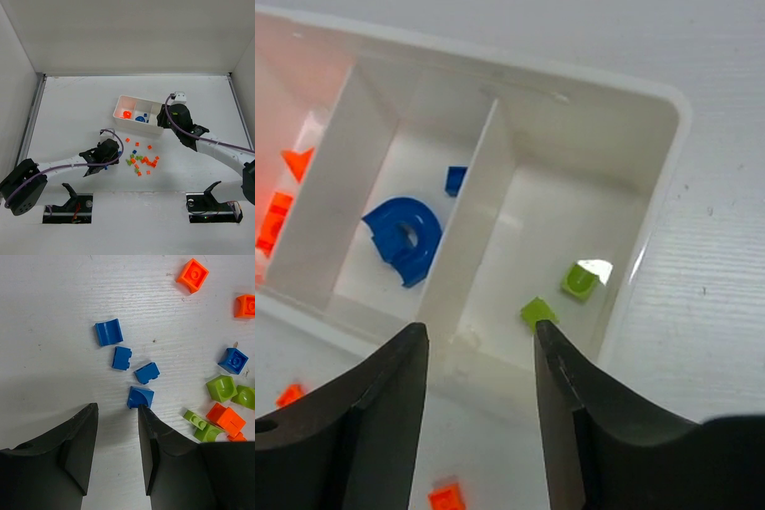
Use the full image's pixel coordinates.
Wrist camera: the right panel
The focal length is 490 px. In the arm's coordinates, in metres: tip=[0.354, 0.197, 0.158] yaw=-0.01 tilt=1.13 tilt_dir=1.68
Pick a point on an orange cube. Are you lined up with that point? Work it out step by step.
Orange cube: at (448, 502)
Going straight down, the gripper lands at: (548, 357)
Error right in the picture: about -0.057 m
Error up in the picture: about -0.078 m
Picture right, in the arm's axes = (cos(yaw), sin(yaw)) = (cos(-0.01), sin(-0.01)) = (1.000, -0.010)
Picture up, in the arm's axes = (-sin(yaw), cos(yaw)) = (0.010, 1.000)
Move = error right * picture right + error up * picture up = -0.057 * (1.000, -0.010) + (-0.078) * (0.010, 1.000) = (-0.058, -0.077) m
New position = tip + move = (0.354, 0.197) + (-0.058, -0.077) = (0.296, 0.120) m
Distance to move = sqrt((-0.058)^2 + (-0.077)^2) = 0.096 m
Lined up (within 0.02 m)? 0.096 >= 0.02, so no
